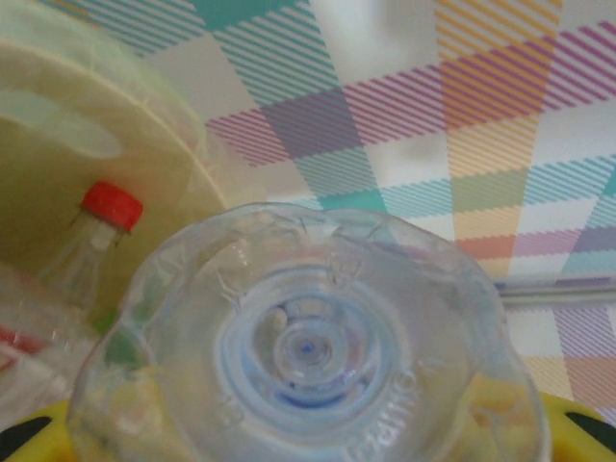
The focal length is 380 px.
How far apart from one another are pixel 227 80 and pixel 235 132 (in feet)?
0.233

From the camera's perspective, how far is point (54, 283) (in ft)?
0.642

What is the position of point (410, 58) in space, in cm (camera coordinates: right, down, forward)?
(9.3, -14.9, 32.2)

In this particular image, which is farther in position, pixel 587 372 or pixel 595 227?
pixel 587 372

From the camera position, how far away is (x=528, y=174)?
447 millimetres

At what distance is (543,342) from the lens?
28.90 inches

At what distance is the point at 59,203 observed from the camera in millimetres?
224

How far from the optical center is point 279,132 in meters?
0.415

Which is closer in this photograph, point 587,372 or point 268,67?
point 268,67

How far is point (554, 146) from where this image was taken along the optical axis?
0.403 meters

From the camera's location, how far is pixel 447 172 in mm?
456

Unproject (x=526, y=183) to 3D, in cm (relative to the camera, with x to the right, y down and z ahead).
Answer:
(27.7, -6.0, 46.2)

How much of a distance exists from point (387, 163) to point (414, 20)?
17.6cm

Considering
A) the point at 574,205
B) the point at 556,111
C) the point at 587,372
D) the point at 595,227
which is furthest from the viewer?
the point at 587,372

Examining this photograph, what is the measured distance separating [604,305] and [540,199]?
388 mm

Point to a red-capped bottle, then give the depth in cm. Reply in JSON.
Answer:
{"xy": [96, 241], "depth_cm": 20.9}

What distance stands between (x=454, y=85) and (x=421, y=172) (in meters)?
0.133

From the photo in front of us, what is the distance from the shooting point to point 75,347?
185 mm

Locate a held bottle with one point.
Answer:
[308,350]
